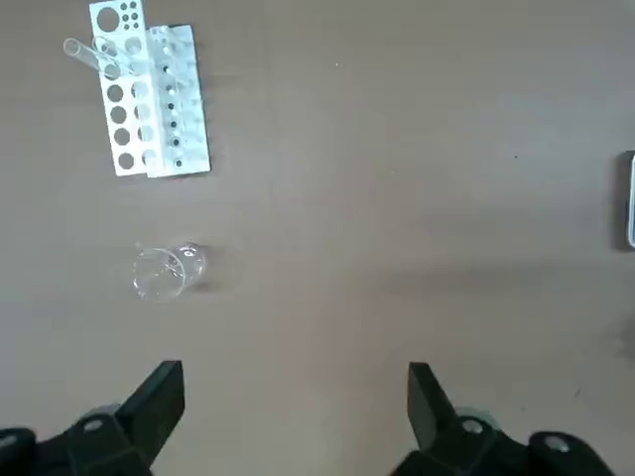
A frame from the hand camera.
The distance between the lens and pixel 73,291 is 653 millimeters.
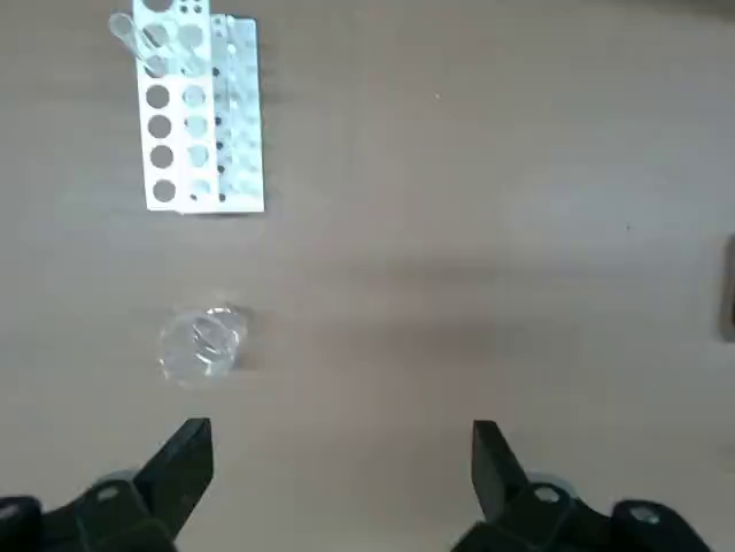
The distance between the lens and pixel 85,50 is 505 millimeters.
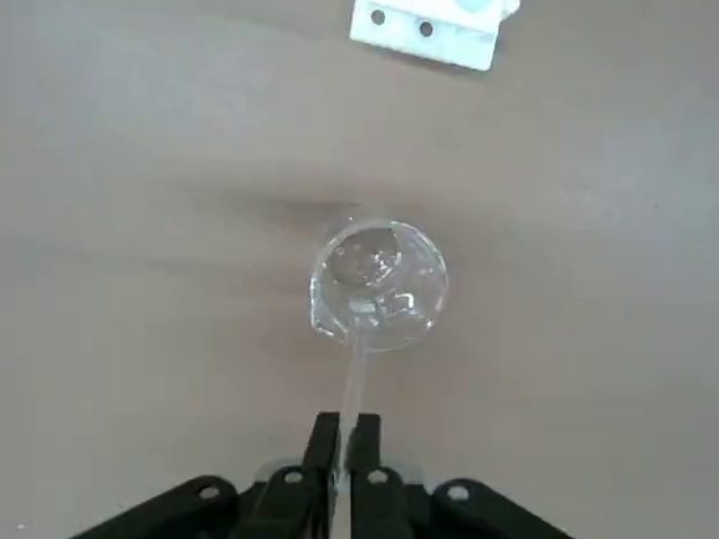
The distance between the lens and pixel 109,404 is 376 millimeters.
